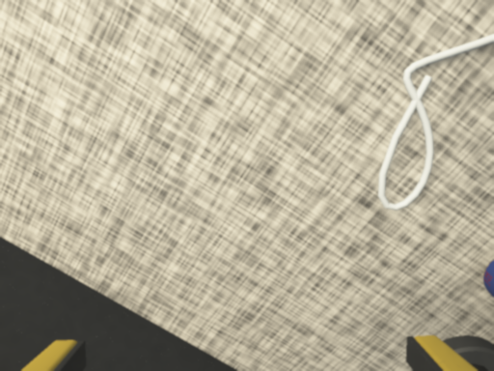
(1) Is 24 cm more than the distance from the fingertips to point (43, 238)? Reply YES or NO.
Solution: NO.
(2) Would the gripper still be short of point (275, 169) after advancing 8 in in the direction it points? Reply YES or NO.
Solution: YES.
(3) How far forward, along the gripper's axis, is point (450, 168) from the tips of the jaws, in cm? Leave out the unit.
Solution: 22.6
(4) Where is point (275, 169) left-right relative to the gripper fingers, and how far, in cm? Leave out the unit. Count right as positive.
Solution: 3.1
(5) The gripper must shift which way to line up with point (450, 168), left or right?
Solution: right
